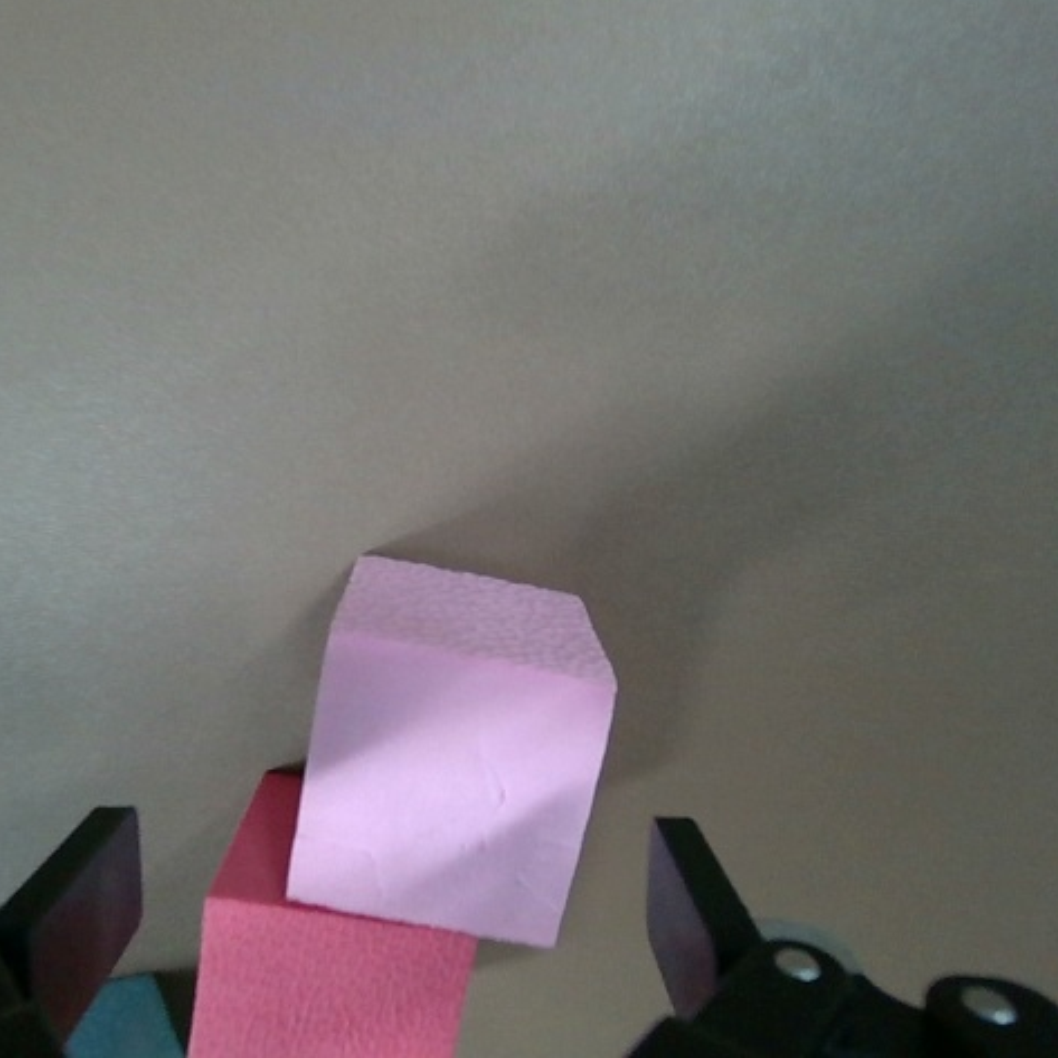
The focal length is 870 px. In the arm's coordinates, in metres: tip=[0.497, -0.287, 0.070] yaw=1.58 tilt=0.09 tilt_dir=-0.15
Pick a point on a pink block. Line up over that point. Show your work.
Pink block: pixel (470, 687)
Where the gripper would land: (401, 817)
Offset right in the image ≈ 0.015 m
Offset up in the image ≈ 0.029 m
Image right, in the arm's axes = (cos(yaw), sin(yaw)) = (cos(1.58), sin(1.58)) = (-0.009, 1.000)
Image up, in the arm's axes = (-sin(yaw), cos(yaw)) = (-1.000, -0.009)
Move = offset right · image right + offset up · image up = 0.015 · (-0.009, 1.000) + 0.029 · (-1.000, -0.009) = (-0.029, 0.015) m
New position = tip + move = (0.497, -0.287) + (-0.029, 0.015) = (0.468, -0.272) m
Length of the move = √((-0.029)² + 0.015²) = 0.033 m
Already lined up (within 0.02 m)? 0.033 ≥ 0.02, so no
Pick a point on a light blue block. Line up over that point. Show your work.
Light blue block: pixel (126, 1018)
Where the gripper would land: (401, 817)
Offset right in the image ≈ -0.084 m
Offset up in the image ≈ -0.087 m
Image right, in the arm's axes = (cos(yaw), sin(yaw)) = (cos(1.58), sin(1.58)) = (-0.009, 1.000)
Image up, in the arm's axes = (-sin(yaw), cos(yaw)) = (-1.000, -0.009)
Move = offset right · image right + offset up · image up = -0.084 · (-0.009, 1.000) + (-0.087) · (-1.000, -0.009) = (0.088, -0.083) m
New position = tip + move = (0.497, -0.287) + (0.088, -0.083) = (0.585, -0.370) m
Length of the move = √(0.088² + (-0.083)²) = 0.121 m
Already lined up (within 0.02 m)? 0.121 ≥ 0.02, so no
